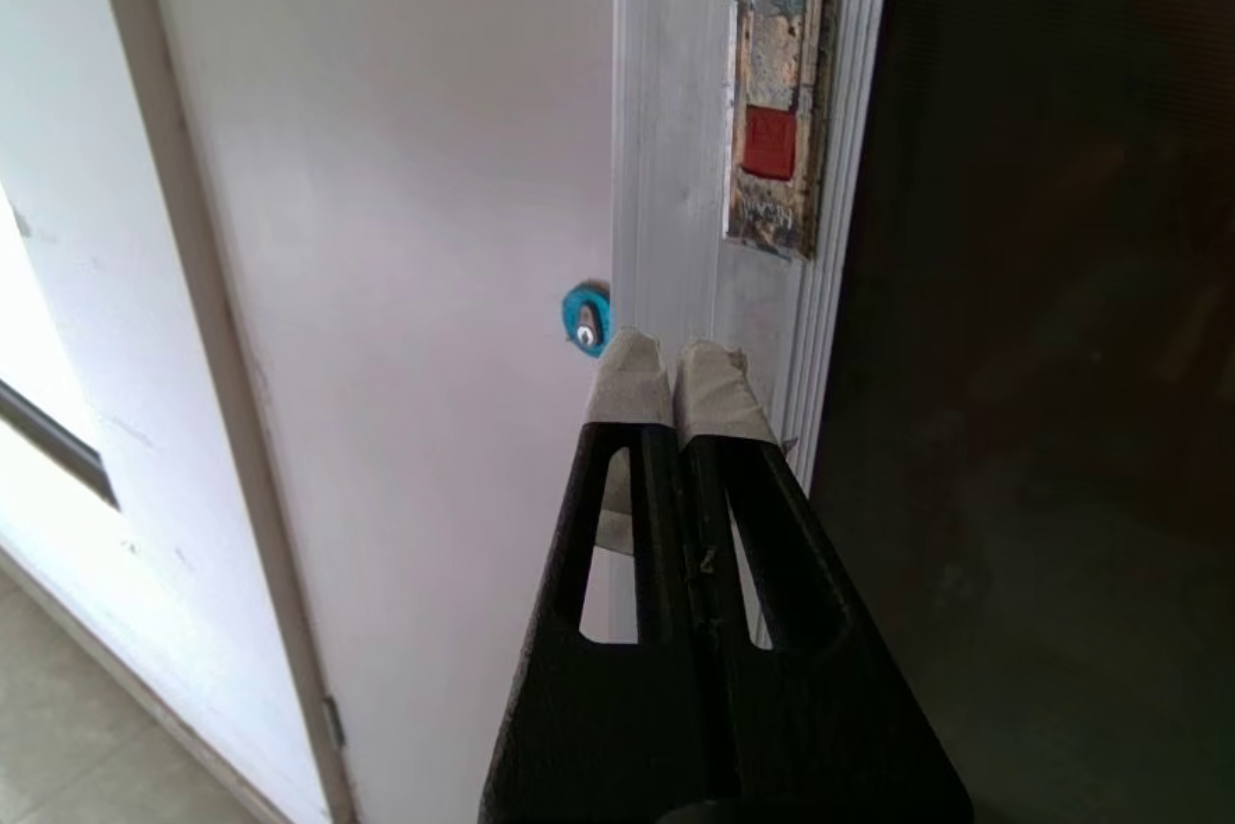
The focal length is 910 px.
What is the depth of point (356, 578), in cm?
100.3
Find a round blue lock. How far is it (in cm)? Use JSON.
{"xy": [578, 310], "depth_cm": 58.3}
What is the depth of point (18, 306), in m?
1.479
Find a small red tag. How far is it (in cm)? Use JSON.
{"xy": [771, 152], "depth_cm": 20.7}
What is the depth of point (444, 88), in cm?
58.4
